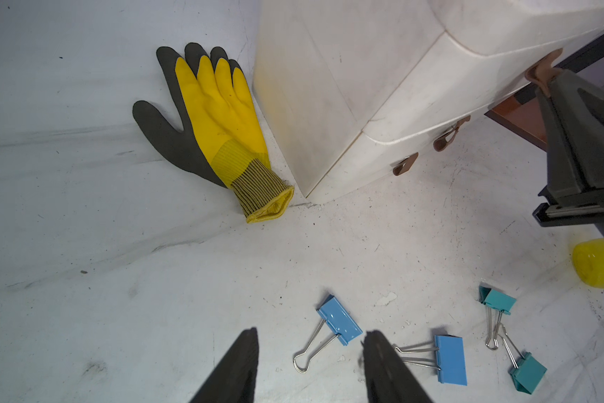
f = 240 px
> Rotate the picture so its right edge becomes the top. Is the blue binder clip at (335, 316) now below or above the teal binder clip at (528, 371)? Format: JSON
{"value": "below"}
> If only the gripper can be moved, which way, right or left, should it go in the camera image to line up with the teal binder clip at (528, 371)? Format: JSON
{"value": "right"}
